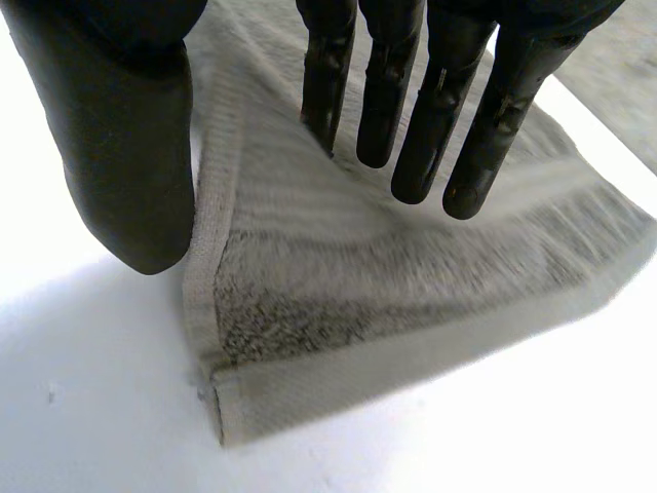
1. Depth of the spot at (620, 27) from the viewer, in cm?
about 49.4 cm
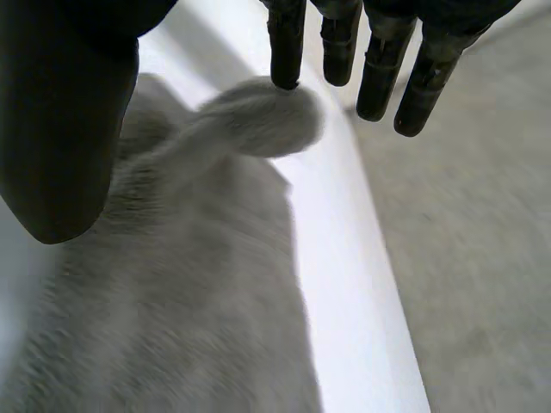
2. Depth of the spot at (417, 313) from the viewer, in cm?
about 63.6 cm
